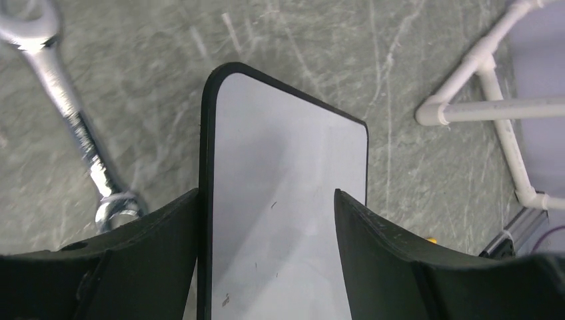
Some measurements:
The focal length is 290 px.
Q1. How far is it from the fingertips to the steel wrench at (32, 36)? In inches, please.
A1. Roughly 9.6 in

